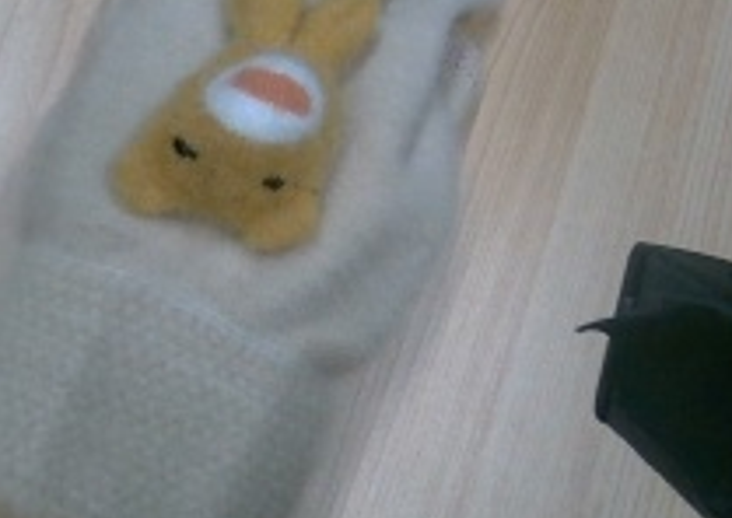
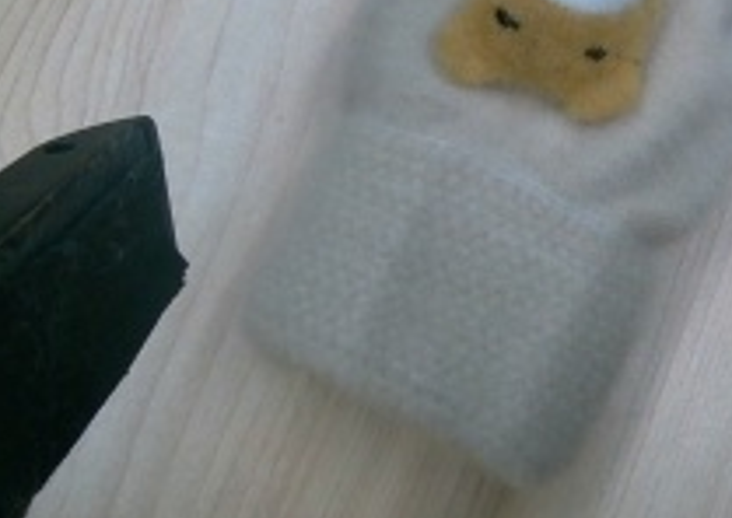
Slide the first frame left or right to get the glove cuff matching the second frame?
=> right
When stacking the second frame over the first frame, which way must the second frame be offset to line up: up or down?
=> down
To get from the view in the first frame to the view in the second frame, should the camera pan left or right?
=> left
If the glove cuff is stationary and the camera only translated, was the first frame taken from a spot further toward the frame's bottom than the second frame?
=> no
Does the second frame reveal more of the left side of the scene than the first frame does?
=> yes
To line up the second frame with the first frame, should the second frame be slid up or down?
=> down
